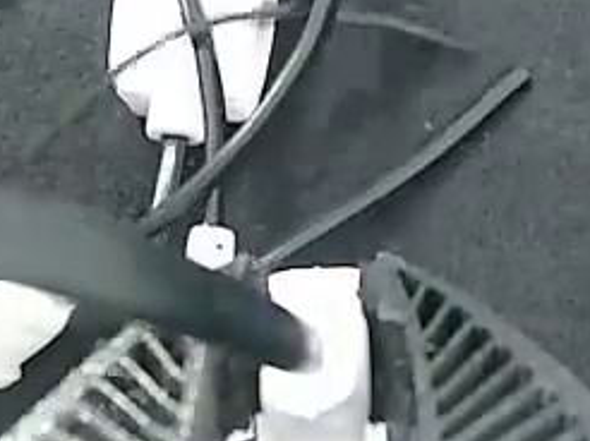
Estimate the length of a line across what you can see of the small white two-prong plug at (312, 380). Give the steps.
Real span ≈ 1.2 cm
Endpoints: (259, 390), (370, 371)
Span in the image = √((370 − 259)² + (390 − 371)²) = 113 px
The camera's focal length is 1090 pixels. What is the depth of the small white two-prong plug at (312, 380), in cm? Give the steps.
Distance = focal length × real span ÷ span in the image = 1090 × 1.2 ÷ 113 = 11.6 cm
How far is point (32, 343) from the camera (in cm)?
20.3
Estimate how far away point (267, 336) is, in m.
0.107
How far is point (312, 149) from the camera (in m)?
0.225
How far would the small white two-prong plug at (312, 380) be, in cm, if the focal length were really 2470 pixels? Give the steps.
Distance = focal length × real span ÷ span in the image = 2470 × 1.2 ÷ 113 = 26.2 cm
